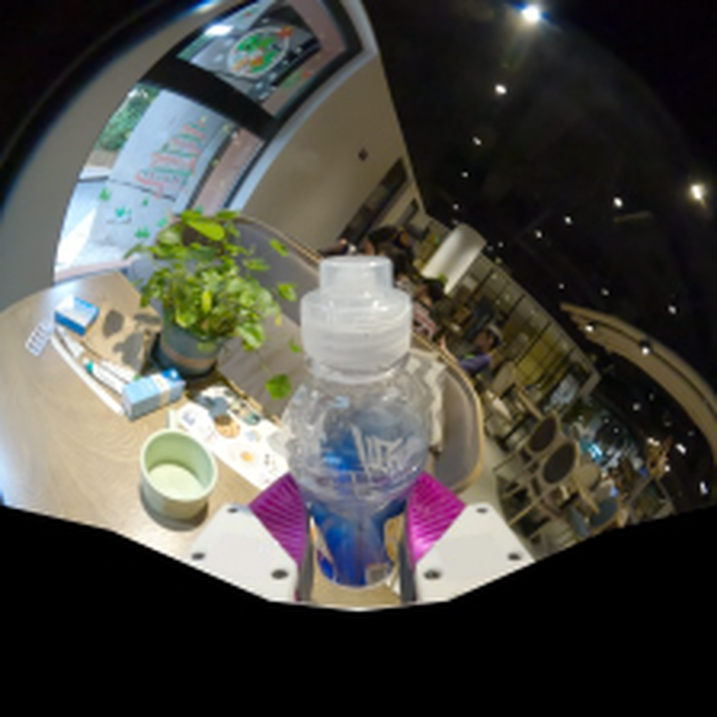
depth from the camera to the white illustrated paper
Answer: Approximately 44.6 cm
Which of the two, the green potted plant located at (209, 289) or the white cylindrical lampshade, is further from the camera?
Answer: The white cylindrical lampshade
